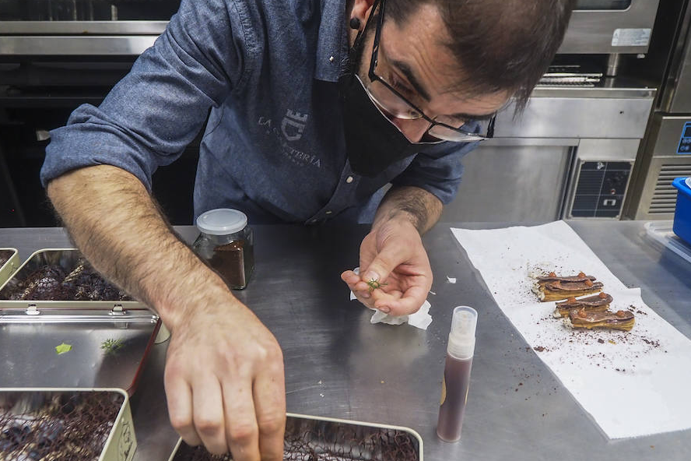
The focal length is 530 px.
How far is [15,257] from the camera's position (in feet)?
3.73

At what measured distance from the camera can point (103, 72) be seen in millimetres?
2303

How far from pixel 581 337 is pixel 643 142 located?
5.88ft

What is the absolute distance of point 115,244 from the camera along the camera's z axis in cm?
86

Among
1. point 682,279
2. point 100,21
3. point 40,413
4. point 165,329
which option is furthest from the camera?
point 100,21

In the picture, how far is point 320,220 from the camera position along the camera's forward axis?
4.98 ft

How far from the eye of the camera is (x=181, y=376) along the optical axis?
2.26 feet

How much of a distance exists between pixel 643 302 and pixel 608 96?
4.68 feet

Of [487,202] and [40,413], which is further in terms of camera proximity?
[487,202]

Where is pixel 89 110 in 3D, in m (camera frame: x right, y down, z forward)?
(-0.49, -0.23, 0.99)

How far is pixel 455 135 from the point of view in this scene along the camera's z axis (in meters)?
1.04

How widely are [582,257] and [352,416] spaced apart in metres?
0.81

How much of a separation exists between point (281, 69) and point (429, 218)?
0.54 metres

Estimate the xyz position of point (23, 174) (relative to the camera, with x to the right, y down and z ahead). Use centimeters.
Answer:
(-153, -27, 247)

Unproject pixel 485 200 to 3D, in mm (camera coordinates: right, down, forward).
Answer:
(665, -147, 2556)

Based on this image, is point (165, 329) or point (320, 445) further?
point (165, 329)

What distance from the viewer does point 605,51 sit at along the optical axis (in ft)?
7.63

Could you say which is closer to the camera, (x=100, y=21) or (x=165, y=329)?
(x=165, y=329)

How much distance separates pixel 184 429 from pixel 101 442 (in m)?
0.16

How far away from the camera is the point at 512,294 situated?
4.02ft

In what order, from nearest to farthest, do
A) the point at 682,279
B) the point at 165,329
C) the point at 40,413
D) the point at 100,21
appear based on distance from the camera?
1. the point at 40,413
2. the point at 165,329
3. the point at 682,279
4. the point at 100,21

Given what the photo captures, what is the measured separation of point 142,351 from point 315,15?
78cm

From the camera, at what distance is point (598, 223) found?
5.12 ft
